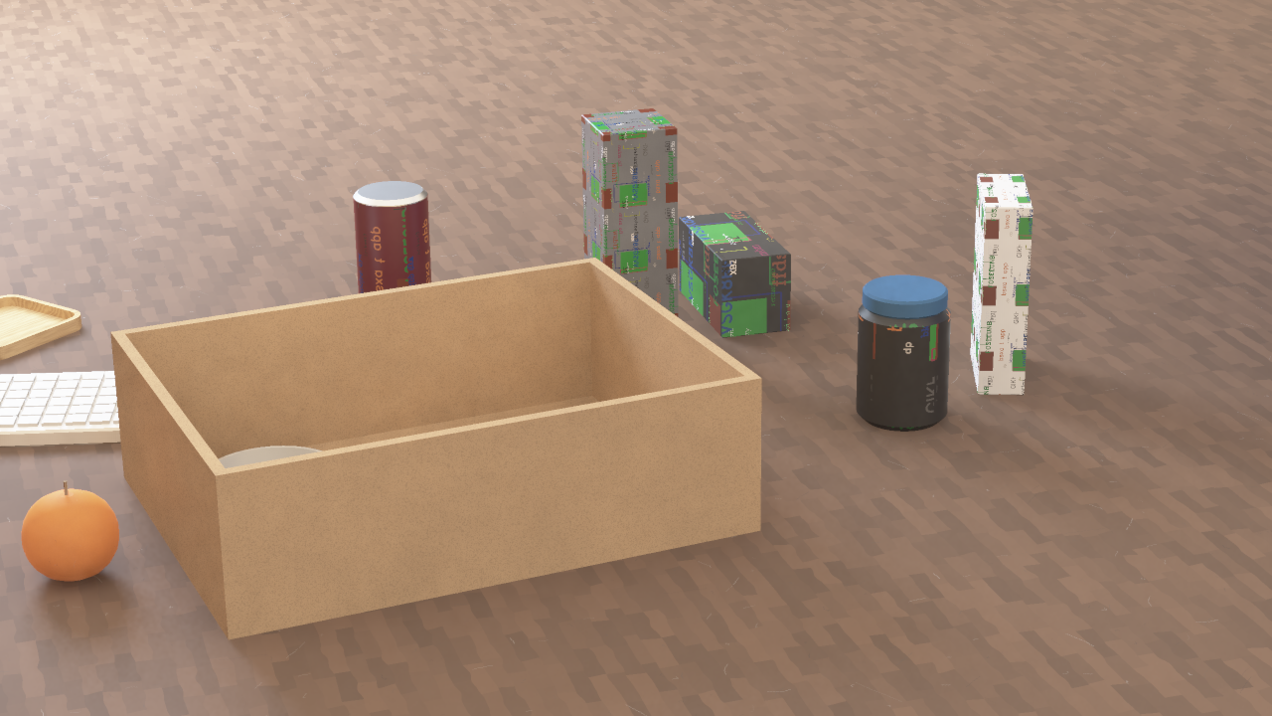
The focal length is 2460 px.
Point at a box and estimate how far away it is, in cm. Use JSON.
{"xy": [734, 273], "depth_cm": 216.0}
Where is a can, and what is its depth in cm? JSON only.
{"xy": [392, 236], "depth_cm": 217.1}
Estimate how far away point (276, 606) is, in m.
1.658
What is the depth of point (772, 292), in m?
2.177
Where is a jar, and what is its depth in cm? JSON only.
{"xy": [903, 353], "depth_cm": 194.5}
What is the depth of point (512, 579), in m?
1.728
